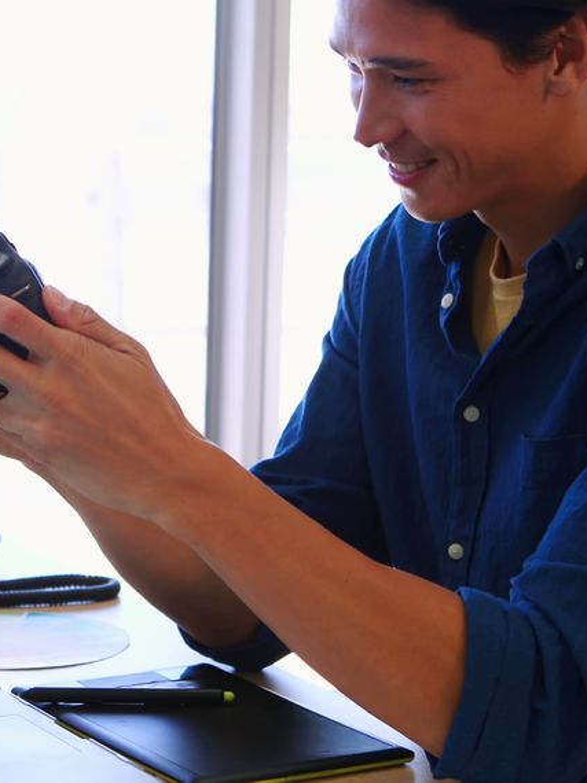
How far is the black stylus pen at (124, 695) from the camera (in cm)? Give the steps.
Edge pixels: (16, 695), (234, 695)
Physical span across the line of sight ≈ 15.0 cm
Span in the image = 234 − 16 = 218 px
Focal length ≈ 1570 px
Depth = focal length × physical span / span in the image = 1570 × 15.0 / 218 = 108.0 cm
